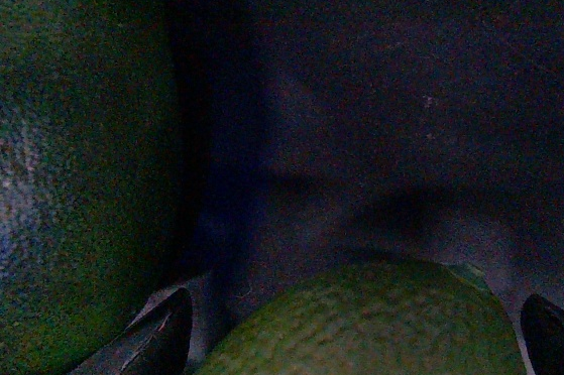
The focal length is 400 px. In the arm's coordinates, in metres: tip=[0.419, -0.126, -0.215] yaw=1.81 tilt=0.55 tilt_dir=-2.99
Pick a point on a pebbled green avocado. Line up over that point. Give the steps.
Pebbled green avocado: pixel (353, 363)
Where the gripper would land: (354, 306)
Error right in the image ~ -0.006 m
Error up in the image ~ -0.001 m
Image right, in the arm's axes = (cos(yaw), sin(yaw)) = (cos(1.81), sin(1.81)) = (-0.237, 0.972)
Image up, in the arm's axes = (-sin(yaw), cos(yaw)) = (-0.972, -0.237)
Move = error right * image right + error up * image up = -0.006 * (-0.237, 0.972) + (-0.001) * (-0.972, -0.237) = (0.002, -0.006) m
Goal = tip + move = (0.419, -0.126) + (0.002, -0.006) = (0.421, -0.132) m
Distance to move = sqrt(0.002**2 + (-0.006)**2) = 0.006 m
Already lined up (within 0.02 m)? 0.006 < 0.02, so yes
